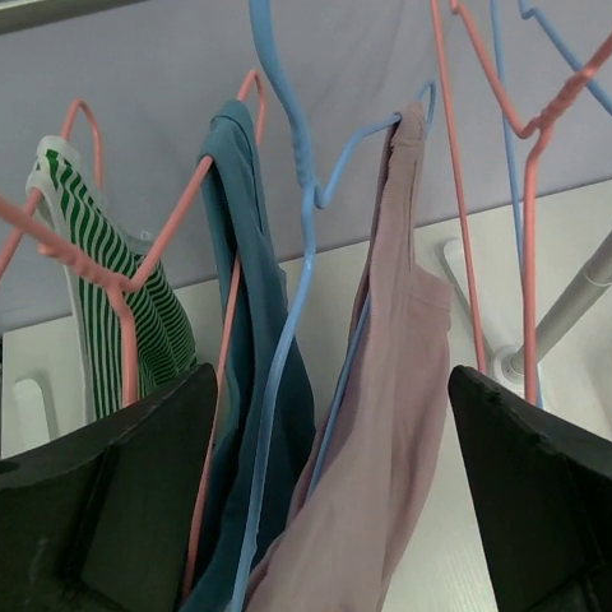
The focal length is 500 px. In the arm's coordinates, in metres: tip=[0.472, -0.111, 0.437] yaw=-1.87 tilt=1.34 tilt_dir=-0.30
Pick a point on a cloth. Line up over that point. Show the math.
Cloth: at (74, 204)
Going straight down, the gripper lands at: (341, 439)
Gap right in the image ≈ -0.138 m
Gap up in the image ≈ 0.111 m
Image right, in the arm's axes = (cos(yaw), sin(yaw)) = (cos(-1.87), sin(-1.87)) = (-0.295, -0.956)
Image up, in the arm's axes = (-sin(yaw), cos(yaw)) = (0.956, -0.295)
Move = gap right × image right + gap up × image up = -0.138 × (-0.295, -0.956) + 0.111 × (0.956, -0.295) = (0.147, 0.099) m
New position = tip + move = (0.472, -0.111) + (0.147, 0.099) = (0.619, -0.012) m
Length of the move = √(0.147² + 0.099²) = 0.177 m
Lined up before moving (within 0.02 m)? 0.177 ≥ 0.02, so no
